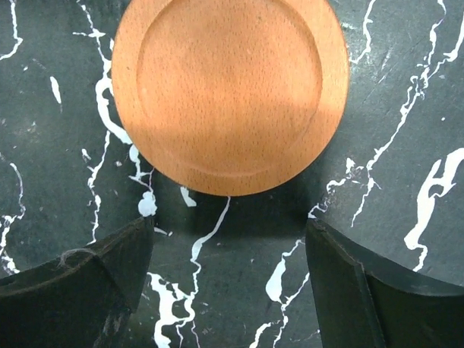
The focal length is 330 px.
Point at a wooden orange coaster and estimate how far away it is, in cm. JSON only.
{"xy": [229, 91], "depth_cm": 12.7}
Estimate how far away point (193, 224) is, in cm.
15.6
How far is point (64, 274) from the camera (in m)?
0.080
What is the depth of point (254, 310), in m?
0.177
